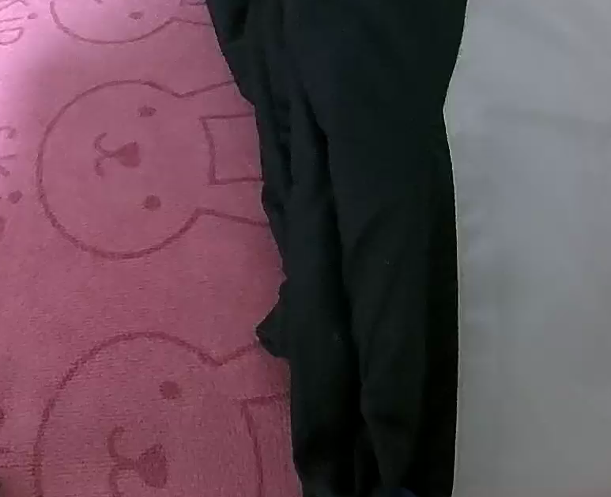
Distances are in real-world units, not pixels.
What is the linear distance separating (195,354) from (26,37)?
7.11 inches

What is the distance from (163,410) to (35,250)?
0.075 metres

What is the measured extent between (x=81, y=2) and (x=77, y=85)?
0.066 m

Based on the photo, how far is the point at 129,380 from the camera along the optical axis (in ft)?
0.583

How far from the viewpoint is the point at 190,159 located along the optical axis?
22.7cm

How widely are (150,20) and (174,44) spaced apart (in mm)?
23

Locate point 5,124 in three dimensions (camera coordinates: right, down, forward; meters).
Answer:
(-0.122, -0.056, 0.221)

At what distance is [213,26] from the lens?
0.273 m

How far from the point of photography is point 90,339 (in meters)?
0.182

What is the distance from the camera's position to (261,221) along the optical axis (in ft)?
0.710

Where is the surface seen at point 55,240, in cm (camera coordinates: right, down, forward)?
(-8.8, -0.5, 19.9)

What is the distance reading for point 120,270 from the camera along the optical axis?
0.198 meters

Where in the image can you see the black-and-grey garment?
(489, 208)

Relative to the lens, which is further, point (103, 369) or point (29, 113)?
point (29, 113)

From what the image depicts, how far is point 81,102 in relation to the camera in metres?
0.234

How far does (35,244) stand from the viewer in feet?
0.644

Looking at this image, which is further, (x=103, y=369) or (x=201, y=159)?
(x=201, y=159)
